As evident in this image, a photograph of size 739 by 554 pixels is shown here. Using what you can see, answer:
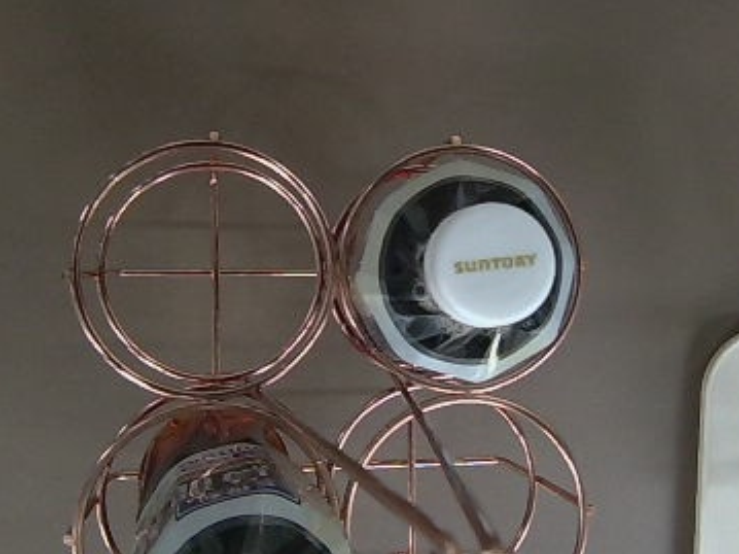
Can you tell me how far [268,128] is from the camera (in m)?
0.462

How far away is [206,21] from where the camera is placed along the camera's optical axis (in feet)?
1.484

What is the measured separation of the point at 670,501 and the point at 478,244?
0.320 metres

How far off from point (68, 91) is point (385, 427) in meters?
0.222

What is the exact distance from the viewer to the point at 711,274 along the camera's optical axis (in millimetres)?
504

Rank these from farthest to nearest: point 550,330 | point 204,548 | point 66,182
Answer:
point 66,182 > point 550,330 > point 204,548

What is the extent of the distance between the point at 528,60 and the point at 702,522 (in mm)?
263

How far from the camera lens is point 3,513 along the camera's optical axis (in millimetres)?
464

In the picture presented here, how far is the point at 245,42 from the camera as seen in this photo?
1.496 feet

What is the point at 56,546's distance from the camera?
47.0 centimetres

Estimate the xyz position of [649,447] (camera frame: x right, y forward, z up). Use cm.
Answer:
(15.0, 51.0, -9.2)

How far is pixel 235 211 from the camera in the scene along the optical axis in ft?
1.524

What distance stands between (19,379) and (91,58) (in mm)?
154

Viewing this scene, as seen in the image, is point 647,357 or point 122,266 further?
point 647,357

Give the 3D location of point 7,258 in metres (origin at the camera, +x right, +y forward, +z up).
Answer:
(-0.168, 0.451, 0.009)

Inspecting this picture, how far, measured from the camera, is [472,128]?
47.7cm

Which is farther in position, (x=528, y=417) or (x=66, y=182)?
(x=528, y=417)

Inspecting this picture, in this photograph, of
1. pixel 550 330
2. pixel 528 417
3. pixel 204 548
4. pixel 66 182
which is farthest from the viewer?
pixel 528 417

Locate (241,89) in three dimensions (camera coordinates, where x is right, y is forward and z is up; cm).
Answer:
(-6.1, 45.8, 8.9)

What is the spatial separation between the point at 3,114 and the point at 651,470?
37.2 centimetres

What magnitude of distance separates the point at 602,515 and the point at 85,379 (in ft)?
0.905

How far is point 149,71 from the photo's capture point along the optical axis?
0.451 meters
